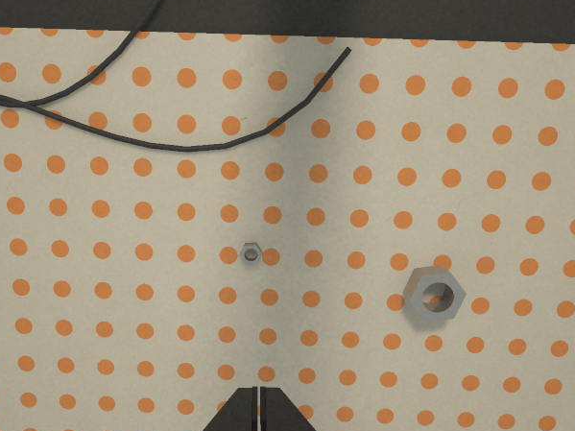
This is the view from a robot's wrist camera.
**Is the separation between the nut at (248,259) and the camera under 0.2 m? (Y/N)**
N

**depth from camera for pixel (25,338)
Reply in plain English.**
The z-distance from the camera to pixel (25,338) is 0.401 m.

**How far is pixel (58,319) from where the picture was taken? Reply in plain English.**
From the viewpoint of this photo, pixel (58,319) is 0.398 m away.

